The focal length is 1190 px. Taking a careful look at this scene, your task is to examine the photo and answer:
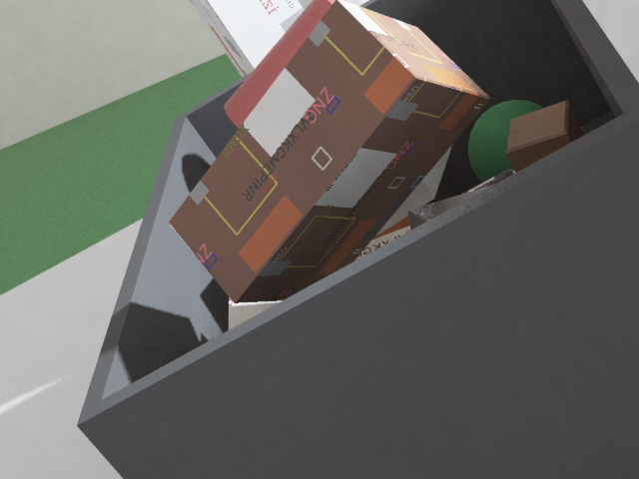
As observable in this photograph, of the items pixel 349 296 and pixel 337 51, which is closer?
pixel 349 296

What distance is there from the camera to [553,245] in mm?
520

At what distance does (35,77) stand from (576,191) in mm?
4825

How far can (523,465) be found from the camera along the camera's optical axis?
1.882 feet

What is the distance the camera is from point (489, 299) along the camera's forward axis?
532 mm

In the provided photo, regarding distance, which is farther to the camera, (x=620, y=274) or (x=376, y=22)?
(x=376, y=22)

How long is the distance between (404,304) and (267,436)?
9.6 centimetres

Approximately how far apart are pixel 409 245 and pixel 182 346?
0.214 metres

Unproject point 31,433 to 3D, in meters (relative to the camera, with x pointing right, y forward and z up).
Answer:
(-0.252, 1.043, -0.170)

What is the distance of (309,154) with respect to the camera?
57.9 centimetres

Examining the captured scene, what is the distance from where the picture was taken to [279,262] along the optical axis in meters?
0.600

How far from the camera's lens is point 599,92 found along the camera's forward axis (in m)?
0.896

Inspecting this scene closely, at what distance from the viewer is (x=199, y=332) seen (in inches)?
28.41

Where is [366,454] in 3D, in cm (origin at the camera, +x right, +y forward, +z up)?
(2.3, 57.2, -10.3)

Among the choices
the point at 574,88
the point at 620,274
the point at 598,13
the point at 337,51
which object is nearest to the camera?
the point at 620,274

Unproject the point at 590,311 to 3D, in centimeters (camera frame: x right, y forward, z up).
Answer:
(12.1, 53.5, -3.2)

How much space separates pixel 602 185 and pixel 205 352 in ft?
0.634

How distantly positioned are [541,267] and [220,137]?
17.22 inches

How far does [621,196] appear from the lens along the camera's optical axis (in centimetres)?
50.9

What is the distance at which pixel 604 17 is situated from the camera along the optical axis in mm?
1063

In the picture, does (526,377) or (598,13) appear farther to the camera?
(598,13)

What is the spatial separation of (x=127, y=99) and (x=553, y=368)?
175.21 inches

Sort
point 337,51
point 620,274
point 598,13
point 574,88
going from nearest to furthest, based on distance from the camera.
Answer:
point 620,274
point 337,51
point 574,88
point 598,13
